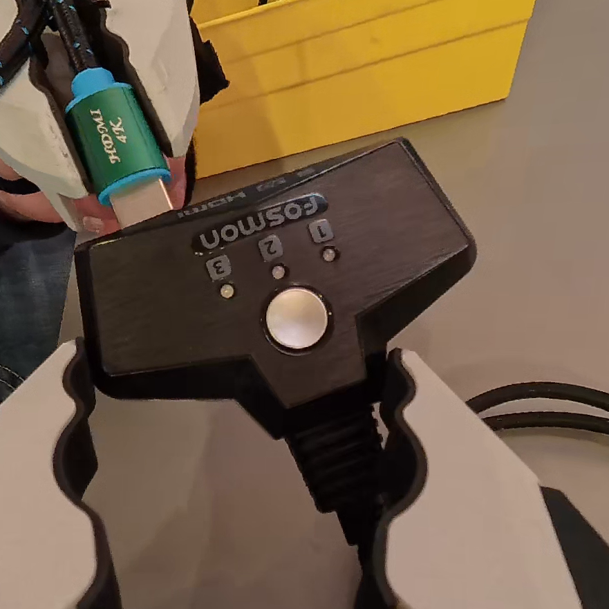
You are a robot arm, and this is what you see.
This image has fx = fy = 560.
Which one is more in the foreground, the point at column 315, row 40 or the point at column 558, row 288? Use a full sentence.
In this photo, of the point at column 315, row 40 and the point at column 558, row 288, the one closer to the camera is the point at column 558, row 288.

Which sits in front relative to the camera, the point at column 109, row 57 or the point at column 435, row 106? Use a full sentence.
Out of the point at column 109, row 57 and the point at column 435, row 106, closest to the camera is the point at column 109, row 57.

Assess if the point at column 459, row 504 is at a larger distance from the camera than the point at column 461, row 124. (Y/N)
N

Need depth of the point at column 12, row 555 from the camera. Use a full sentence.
The range from the camera to the point at column 12, row 555 is 6.6 cm.

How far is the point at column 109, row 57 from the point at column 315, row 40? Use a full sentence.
The direct distance between the point at column 109, row 57 and the point at column 315, row 40 works out to 22.1 cm.

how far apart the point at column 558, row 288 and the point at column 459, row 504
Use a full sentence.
Measured in 3D, the distance from the point at column 558, row 288 to the point at column 459, row 504 is 25.1 cm.

